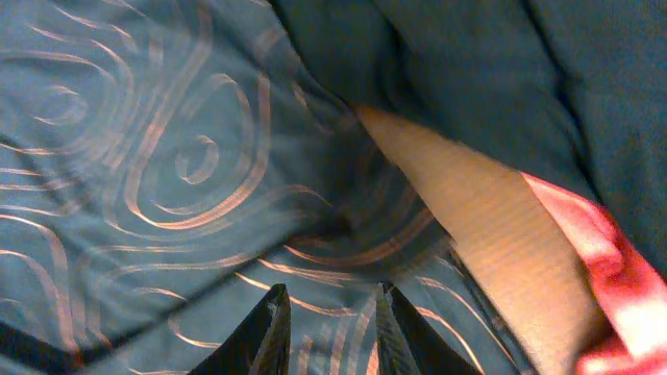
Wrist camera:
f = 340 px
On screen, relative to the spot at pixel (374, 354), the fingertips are higher.
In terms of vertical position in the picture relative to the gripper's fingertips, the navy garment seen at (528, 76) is further up.
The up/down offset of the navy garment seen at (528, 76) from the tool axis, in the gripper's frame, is 2.2 inches up.
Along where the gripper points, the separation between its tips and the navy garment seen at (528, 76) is 2.6 inches.
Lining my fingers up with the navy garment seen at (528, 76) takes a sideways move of 3.1 inches to the right.
